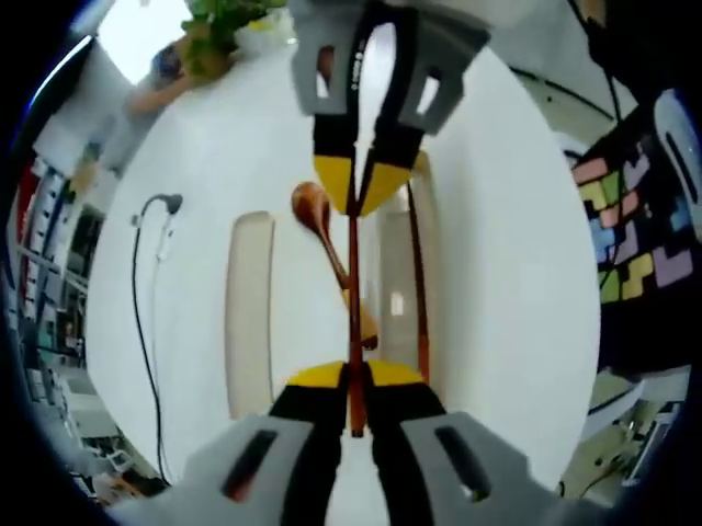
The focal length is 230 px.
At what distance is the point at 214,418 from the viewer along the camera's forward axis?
18.1cm

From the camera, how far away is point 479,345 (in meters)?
0.167

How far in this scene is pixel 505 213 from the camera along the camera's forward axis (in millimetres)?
196

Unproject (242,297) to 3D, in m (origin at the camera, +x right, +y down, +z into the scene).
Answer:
(-0.119, 0.038, 0.216)

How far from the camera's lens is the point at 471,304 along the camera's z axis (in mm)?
179

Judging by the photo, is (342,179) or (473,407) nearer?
(342,179)

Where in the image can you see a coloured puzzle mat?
(636, 219)

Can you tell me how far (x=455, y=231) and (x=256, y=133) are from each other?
320mm

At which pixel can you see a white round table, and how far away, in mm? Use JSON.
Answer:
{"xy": [516, 274], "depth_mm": 178}

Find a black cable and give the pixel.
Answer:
(139,319)

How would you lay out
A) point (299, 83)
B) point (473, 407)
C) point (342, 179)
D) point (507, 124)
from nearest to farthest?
point (299, 83) < point (342, 179) < point (473, 407) < point (507, 124)

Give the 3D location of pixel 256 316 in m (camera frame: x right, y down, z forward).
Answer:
(-0.101, 0.055, 0.208)

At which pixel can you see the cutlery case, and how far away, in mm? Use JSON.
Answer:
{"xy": [395, 274], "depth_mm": 197}

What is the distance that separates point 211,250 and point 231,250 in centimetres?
3.8

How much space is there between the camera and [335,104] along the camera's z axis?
0.285 ft

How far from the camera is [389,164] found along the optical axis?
110 mm

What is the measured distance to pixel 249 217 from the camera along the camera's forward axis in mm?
243

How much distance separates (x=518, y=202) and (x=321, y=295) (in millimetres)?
223

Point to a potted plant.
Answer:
(219, 27)

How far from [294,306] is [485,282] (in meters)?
0.174

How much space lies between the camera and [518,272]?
178 millimetres

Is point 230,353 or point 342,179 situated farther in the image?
point 230,353

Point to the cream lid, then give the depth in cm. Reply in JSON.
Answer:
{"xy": [250, 312], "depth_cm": 21.0}
